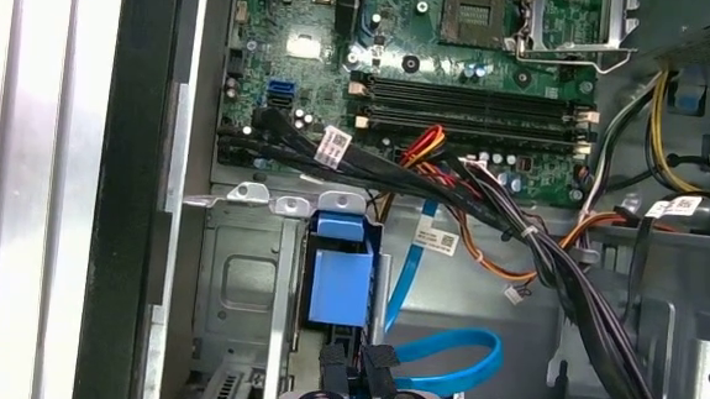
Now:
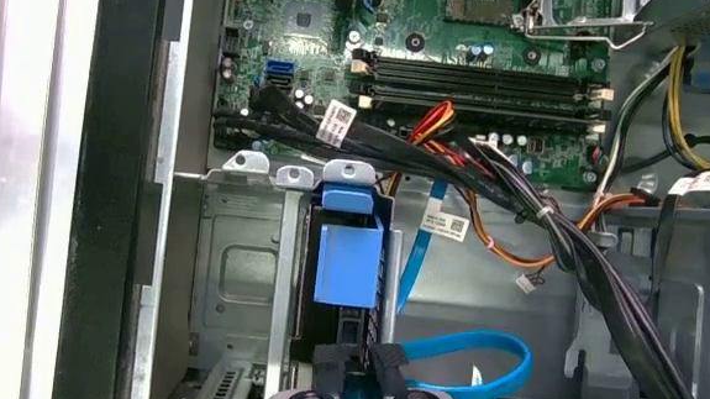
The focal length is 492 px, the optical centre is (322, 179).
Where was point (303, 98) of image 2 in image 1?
[303, 117]
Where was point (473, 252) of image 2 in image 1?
[463, 264]
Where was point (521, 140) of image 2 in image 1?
[511, 159]
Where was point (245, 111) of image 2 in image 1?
[247, 129]
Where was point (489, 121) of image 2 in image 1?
[480, 141]
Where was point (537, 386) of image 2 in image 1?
[522, 391]
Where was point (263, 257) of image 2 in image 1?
[264, 267]
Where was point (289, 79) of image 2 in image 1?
[290, 99]
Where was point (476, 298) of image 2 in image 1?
[465, 307]
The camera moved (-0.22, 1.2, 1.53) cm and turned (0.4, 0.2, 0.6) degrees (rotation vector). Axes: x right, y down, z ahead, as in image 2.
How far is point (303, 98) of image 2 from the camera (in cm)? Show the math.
In image 1: (303, 117)
Lens distortion: small
Corrected for the turn = (303, 117) rotated by (-0.4, -0.2, -0.6) degrees = (301, 121)
Parallax in y = 121 − 98 = 23 px
Pixels from centre = 121 − 179 = -58 px
Depth = (focal length × move down − pixels from centre × move ahead) / parallax = (492 × 1.2 − (-58) × 1.53) / 23 = (590.4 − (-88.74)) / 23 = 679.14 / 23 = 29.5 cm
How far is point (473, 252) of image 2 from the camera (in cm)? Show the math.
In image 1: (463, 264)
Lens distortion: small
Corrected for the turn = (463, 264) rotated by (-0.4, -0.2, -0.6) degrees = (462, 266)
Parallax in y = 266 − 252 = 14 px
Pixels from centre = 266 − 179 = 87 px
Depth = (focal length × move down − pixels from centre × move ahead) / parallax = (492 × 1.2 − 87 × 1.53) / 14 = (590.4 − 133.11) / 14 = 457.29 / 14 = 32.7 cm
